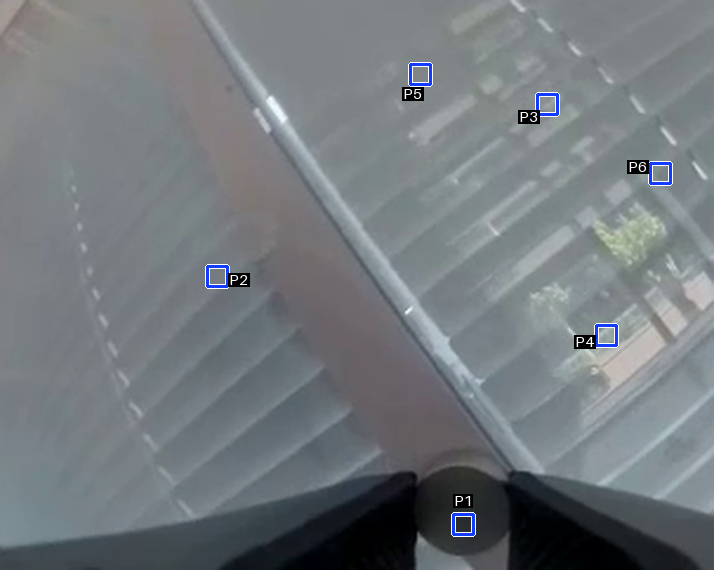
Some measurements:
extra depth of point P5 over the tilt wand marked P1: 8.2cm
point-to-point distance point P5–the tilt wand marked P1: 20.2cm
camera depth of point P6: 11.7cm
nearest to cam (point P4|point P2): Point P4
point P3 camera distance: 14.3cm
